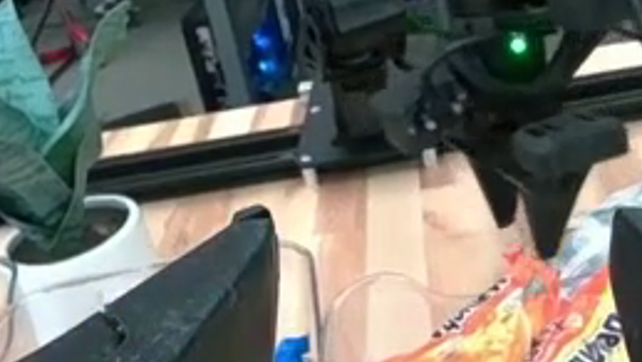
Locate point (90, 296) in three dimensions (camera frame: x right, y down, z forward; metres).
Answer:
(-0.155, 0.077, 0.562)

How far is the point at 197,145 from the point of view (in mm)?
820

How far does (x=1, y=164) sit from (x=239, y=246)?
46.3cm

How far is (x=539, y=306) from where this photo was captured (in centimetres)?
37.3

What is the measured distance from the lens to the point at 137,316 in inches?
2.99

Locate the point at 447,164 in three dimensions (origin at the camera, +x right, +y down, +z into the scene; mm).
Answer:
(112, -15, 704)

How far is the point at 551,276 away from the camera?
0.393 m

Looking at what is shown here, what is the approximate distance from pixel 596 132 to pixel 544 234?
8.1 cm

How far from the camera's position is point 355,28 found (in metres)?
0.653

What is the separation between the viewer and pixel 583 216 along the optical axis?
21.35 inches

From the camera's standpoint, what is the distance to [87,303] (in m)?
0.564

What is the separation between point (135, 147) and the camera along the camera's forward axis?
0.875 meters

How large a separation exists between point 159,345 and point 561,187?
0.402 m

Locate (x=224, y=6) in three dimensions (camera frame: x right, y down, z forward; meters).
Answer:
(-0.258, -0.470, 2.138)

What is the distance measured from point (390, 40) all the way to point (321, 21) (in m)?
0.062

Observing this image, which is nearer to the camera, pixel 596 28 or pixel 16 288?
pixel 596 28

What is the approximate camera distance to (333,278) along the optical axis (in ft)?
1.971

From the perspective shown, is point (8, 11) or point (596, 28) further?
point (8, 11)

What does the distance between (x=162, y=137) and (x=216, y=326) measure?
2.716ft

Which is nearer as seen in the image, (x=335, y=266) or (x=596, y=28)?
(x=596, y=28)

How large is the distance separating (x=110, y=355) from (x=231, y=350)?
1.8 centimetres
